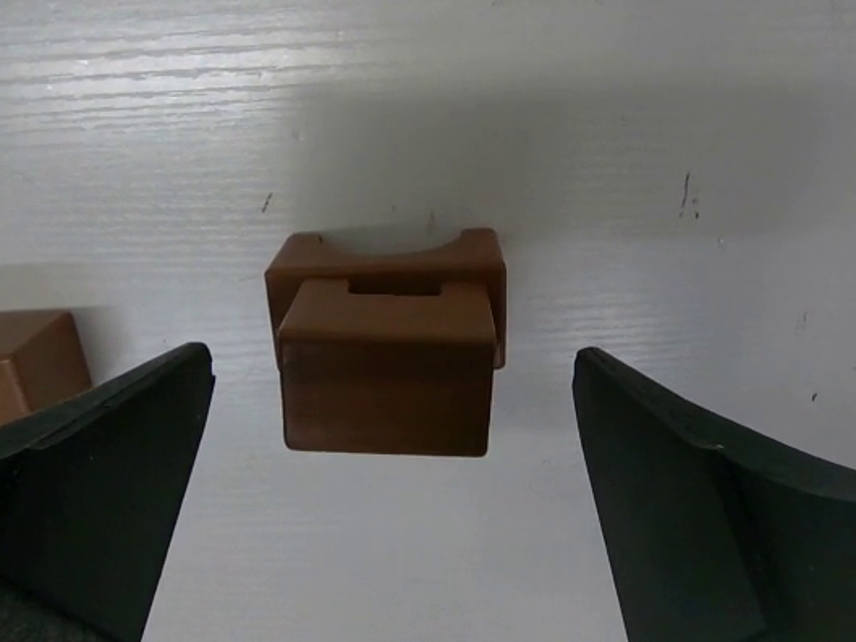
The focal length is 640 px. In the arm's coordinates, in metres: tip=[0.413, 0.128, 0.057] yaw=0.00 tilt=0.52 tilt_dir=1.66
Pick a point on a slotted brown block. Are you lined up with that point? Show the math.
Slotted brown block: pixel (387, 340)
Where the gripper would land: (389, 359)
Gap right in the image ~ 0.002 m
Gap up in the image ~ 0.012 m
Image right, in the arm's axes = (cos(yaw), sin(yaw)) = (cos(0.00), sin(0.00)) = (1.000, 0.000)
Image up, in the arm's axes = (-sin(yaw), cos(yaw)) = (0.000, 1.000)
Move = gap right * image right + gap up * image up = 0.002 * (1.000, 0.000) + 0.012 * (0.000, 1.000) = (0.002, 0.012) m
Goal = tip + move = (0.413, 0.128) + (0.002, 0.012) = (0.415, 0.140) m
Distance to move = sqrt(0.002**2 + 0.012**2) = 0.012 m
Lined up (within 0.02 m)? 0.012 < 0.02, so yes
